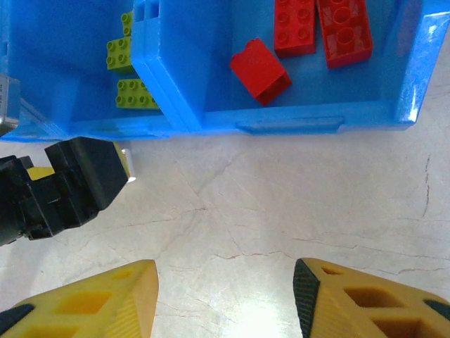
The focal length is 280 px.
Prompt: How far should you strafe to line up with the lime green lego seen at (119, 48)?
Response: Left: 11.2 cm

Prompt: What is the red studded plastic brick seen at (256, 67)'s position relative to the fingertips, in the tool frame?
Response: Right: 2.6 cm / up: 4.9 cm / forward: 16.6 cm

Prompt: From the wrist camera, does the blue container seen at (186, 40) show up left or right of the gripper?
Response: Left

